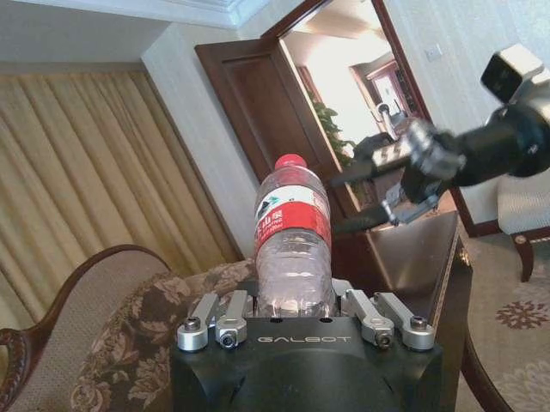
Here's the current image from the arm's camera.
**Question:** Check which of the spot at pixel column 502, row 28 and the spot at pixel column 135, row 177 is farther from the camera.
**Answer:** The spot at pixel column 135, row 177 is more distant.

**Question:** What's the depth to the spot at pixel column 508, row 311?
**Answer:** Estimated at 1.59 meters.

**Question:** I want to know how far the spot at pixel column 117, row 45 is from the camera.
**Answer:** Depth: 2.23 meters.

**Question:** What distance is the spot at pixel column 503, row 360 from the camera at?
**Answer:** Maybe 1.35 meters.

**Question:** Work out how far the spot at pixel column 484, row 295 is from the camera's viewpoint.
**Answer:** 1.77 meters from the camera.

**Question:** Estimate depth: the spot at pixel column 9, row 196.
**Answer:** Roughly 2.00 meters.

